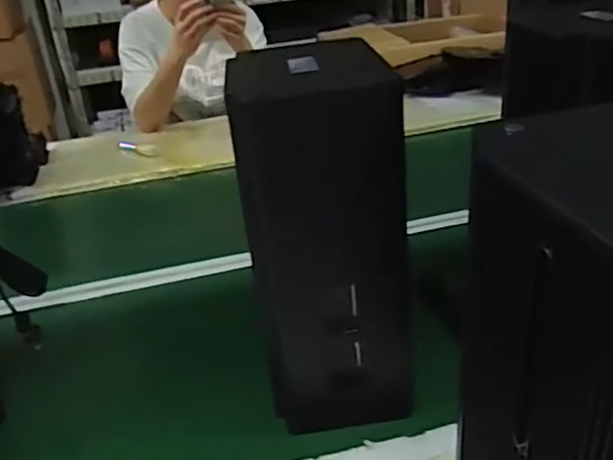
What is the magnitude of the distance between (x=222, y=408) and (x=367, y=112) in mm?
607

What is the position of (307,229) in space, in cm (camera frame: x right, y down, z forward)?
(0.1, -0.1, 54.6)

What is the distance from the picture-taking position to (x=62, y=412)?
880 mm

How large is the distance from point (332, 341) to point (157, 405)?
448 millimetres

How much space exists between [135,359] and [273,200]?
20.16 inches

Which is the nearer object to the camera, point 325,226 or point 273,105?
point 273,105

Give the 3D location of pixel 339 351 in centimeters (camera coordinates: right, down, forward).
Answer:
(3.2, 11.7, 60.2)

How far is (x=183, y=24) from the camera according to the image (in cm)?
139.4

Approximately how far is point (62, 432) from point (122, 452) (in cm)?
9.1

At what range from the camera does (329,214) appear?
0.546 metres

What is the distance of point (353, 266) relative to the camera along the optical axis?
0.569 meters

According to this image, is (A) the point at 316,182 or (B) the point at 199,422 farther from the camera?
(B) the point at 199,422

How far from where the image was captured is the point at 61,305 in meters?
0.872

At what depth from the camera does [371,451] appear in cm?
58.8

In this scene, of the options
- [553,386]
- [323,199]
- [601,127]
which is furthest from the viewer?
[323,199]

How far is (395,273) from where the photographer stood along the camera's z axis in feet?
1.915

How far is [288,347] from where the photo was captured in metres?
0.590

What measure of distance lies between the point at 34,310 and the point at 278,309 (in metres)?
0.445

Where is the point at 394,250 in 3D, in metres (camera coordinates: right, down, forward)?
(0.080, 0.018, 0.570)

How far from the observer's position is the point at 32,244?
1.313 m

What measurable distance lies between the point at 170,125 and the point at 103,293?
78.9cm

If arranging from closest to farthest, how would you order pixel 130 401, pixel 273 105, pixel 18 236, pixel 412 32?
pixel 273 105 < pixel 130 401 < pixel 18 236 < pixel 412 32

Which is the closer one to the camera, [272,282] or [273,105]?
[273,105]
